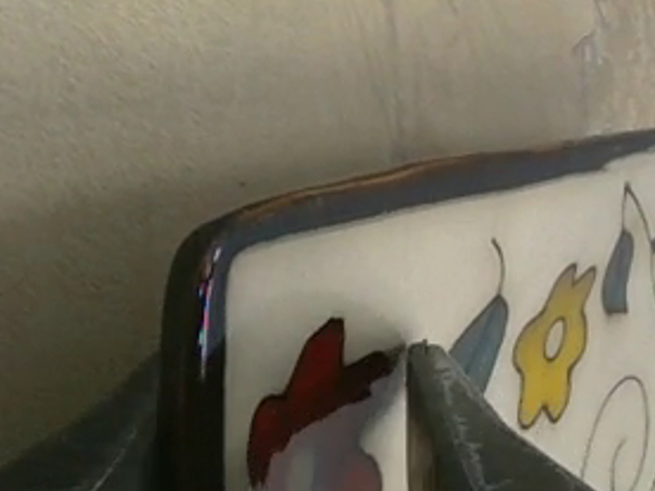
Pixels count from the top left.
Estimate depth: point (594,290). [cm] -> Roughly 21.0 cm.
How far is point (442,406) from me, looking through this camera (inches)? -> Roughly 4.4 in.
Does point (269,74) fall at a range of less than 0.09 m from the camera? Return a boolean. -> False
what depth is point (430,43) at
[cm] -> Roughly 22.7 cm.
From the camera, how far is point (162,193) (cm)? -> Roughly 16.4 cm.
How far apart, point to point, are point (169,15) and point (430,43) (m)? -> Roughly 0.080 m.
